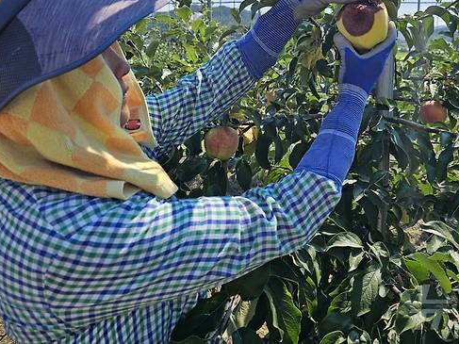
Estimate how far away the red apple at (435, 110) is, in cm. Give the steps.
Edges: (420, 112), (447, 112)
Actual size ≈ 8.4 cm
Size in the image = 447 − 420 = 27 px
Focal length ≈ 540 px
Depth = focal length × actual size ÷ size in the image = 540 × 8.4 ÷ 27 = 168.0 cm
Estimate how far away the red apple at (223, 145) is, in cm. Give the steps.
Edges: (204, 143), (238, 143)
Actual size ≈ 9.4 cm
Size in the image = 238 − 204 = 34 px
Depth = focal length × actual size ÷ size in the image = 540 × 9.4 ÷ 34 = 149.3 cm
